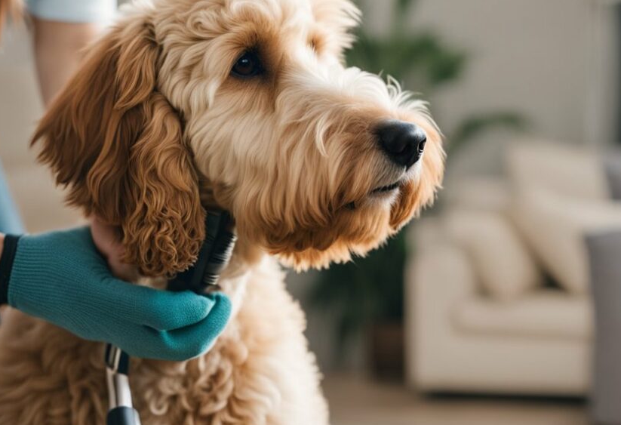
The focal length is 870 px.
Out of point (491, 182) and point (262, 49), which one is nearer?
point (262, 49)

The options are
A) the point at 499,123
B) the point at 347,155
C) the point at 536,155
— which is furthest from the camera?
the point at 499,123

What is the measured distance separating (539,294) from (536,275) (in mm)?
112

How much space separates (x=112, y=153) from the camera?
111 centimetres

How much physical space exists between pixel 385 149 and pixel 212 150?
0.23 m

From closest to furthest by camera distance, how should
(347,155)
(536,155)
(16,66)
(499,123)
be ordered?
(347,155) < (16,66) < (536,155) < (499,123)

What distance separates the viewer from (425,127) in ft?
3.83

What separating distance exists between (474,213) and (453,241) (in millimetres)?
250

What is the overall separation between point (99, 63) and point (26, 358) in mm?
425

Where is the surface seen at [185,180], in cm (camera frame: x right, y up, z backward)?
(-16, 4, -112)

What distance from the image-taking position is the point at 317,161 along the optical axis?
1.10 m

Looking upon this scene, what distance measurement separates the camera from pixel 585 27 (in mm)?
5134

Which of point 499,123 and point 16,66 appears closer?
point 16,66

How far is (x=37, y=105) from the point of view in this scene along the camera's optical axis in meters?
3.37

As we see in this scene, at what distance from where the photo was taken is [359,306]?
4564 mm

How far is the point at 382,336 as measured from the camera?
14.7 ft

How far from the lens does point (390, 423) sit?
3625 mm

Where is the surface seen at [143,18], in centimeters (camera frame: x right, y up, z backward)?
(-22, 26, -118)

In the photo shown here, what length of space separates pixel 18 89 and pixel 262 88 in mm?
2456

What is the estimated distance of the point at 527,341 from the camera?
3.65 meters

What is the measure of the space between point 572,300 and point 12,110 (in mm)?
2374

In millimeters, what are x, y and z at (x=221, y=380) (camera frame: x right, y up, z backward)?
(-118, -224, -1189)
